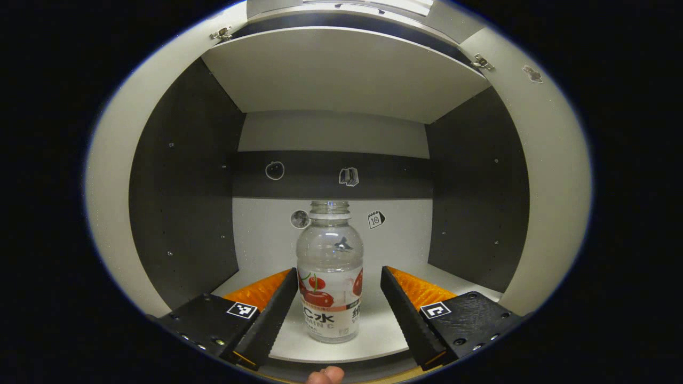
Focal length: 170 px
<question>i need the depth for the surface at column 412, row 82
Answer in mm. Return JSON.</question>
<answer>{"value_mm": 220}</answer>
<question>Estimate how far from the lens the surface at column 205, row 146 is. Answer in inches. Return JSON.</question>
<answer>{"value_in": 8.0}</answer>
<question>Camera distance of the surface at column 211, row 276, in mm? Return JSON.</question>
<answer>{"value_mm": 202}</answer>
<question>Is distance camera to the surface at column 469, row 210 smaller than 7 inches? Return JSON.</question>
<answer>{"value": false}</answer>
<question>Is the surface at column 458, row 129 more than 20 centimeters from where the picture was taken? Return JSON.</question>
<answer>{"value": true}</answer>
